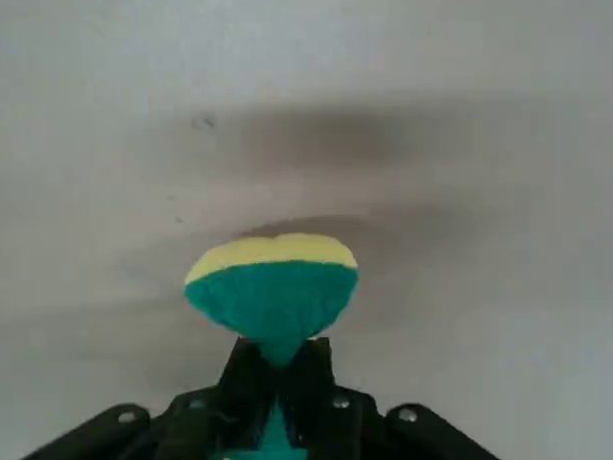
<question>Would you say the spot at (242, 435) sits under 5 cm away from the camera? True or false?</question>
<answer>false</answer>
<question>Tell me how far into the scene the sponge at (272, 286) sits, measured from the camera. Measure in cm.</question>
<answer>13.8 cm</answer>
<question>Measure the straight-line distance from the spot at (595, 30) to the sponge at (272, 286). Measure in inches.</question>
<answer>6.7 in</answer>
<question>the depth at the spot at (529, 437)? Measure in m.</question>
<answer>0.250 m</answer>
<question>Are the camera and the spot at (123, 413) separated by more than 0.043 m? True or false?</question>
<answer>true</answer>
